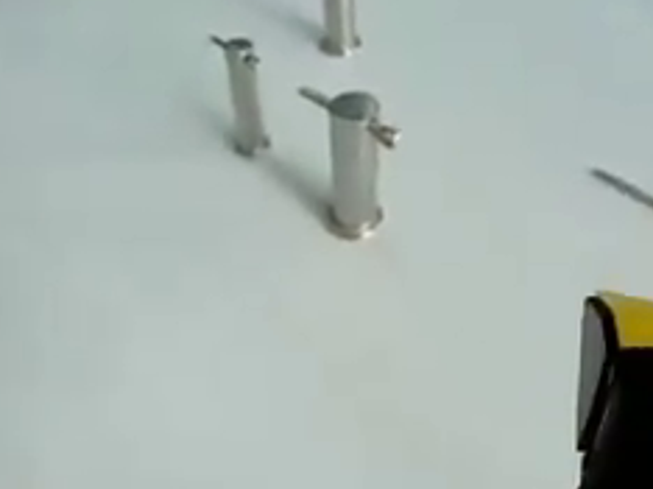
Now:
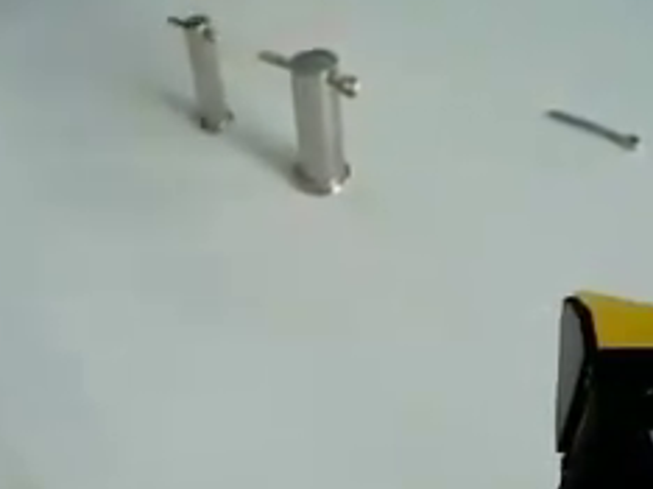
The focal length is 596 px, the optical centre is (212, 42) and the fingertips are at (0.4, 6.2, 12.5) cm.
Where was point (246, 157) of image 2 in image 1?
[280, 190]
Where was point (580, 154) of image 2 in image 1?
[619, 219]
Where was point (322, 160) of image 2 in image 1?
[355, 205]
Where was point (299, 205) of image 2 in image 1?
[329, 248]
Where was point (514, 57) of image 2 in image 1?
[562, 107]
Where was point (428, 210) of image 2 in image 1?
[457, 268]
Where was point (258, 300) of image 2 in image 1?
[273, 346]
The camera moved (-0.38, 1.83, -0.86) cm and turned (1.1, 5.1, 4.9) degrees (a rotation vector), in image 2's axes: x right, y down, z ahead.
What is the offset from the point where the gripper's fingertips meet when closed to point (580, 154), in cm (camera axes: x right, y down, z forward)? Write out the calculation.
In image 1: (619, 219)
Lens distortion: too large to triangulate
Estimated depth ~ 24.0 cm
Right of the camera ~ 17.4 cm
Down from the camera ~ 5.3 cm
Offset = (right, down, depth) - fingertips = (17.4, 5.3, 24.0) - (0.4, 6.2, 12.5) = (17.0, -0.9, 11.5) cm
Would the fingertips close on that exact spot? no
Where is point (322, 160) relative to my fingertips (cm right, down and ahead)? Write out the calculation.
In image 1: (355, 205)
Lens distortion: too large to triangulate
Estimated depth ~ 25.1 cm
Right of the camera ~ 4.8 cm
Down from the camera ~ 5.1 cm
Offset = (right, down, depth) - fingertips = (4.8, 5.1, 25.1) - (0.4, 6.2, 12.5) = (4.4, -1.1, 12.6) cm
Would the fingertips close on that exact spot? no
